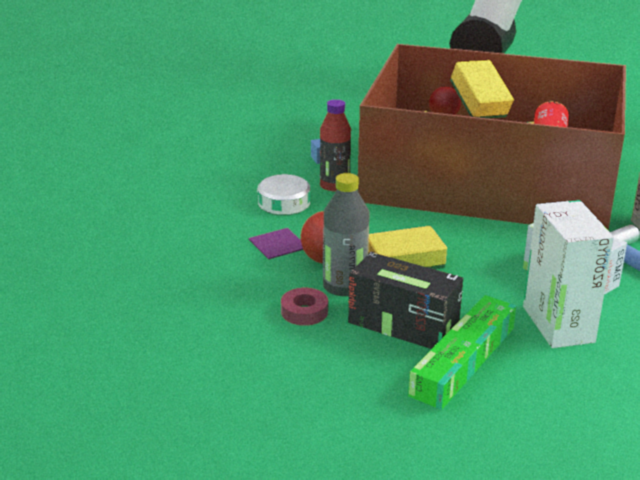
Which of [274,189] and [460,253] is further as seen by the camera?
[274,189]

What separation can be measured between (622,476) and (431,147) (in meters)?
0.638

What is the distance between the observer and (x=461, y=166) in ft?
5.191

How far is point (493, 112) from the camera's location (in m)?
1.679

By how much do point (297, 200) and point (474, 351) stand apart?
0.473 metres

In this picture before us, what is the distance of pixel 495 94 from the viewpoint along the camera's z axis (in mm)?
1669

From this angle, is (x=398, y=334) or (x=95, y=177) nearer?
(x=398, y=334)

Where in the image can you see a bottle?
(334,145)

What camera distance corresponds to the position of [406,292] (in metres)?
1.290

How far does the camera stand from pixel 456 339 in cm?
126.6

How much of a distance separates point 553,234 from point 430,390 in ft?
0.843

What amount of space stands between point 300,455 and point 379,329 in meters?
0.257

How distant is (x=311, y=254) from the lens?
1467mm

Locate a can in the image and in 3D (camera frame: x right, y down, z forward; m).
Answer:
[284,195], at (-0.056, -0.071, 1.605)

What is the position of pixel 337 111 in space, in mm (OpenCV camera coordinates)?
(28, -207, 1634)

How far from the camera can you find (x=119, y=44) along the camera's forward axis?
2319mm

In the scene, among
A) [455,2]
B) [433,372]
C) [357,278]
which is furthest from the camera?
[455,2]

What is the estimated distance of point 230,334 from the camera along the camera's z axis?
133.8 centimetres

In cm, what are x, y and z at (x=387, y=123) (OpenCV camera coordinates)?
(10.5, -18.2, 157.9)
